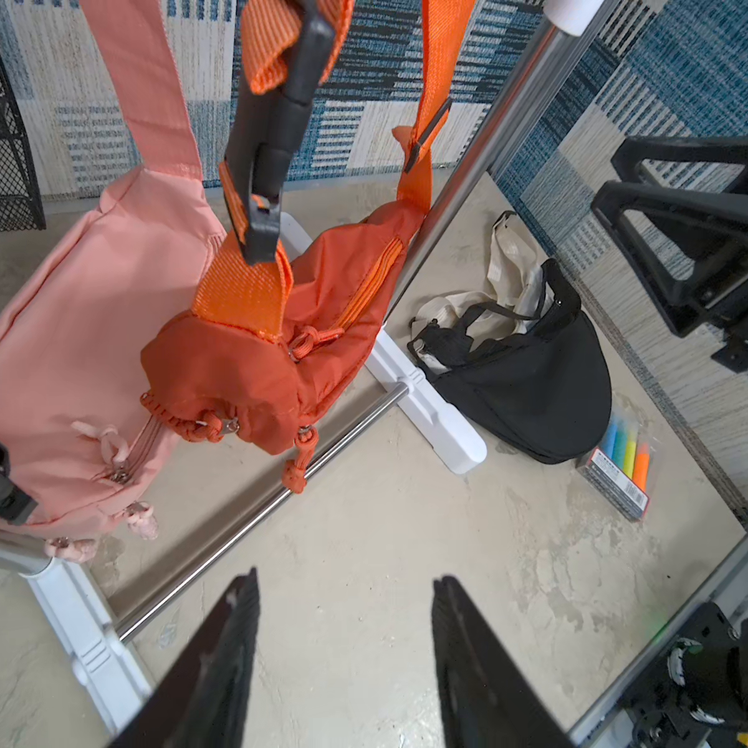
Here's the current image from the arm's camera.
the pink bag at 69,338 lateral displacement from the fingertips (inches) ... left 8
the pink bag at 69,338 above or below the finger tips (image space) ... above
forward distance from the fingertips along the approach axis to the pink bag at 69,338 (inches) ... 9
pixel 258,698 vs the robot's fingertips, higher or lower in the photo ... lower
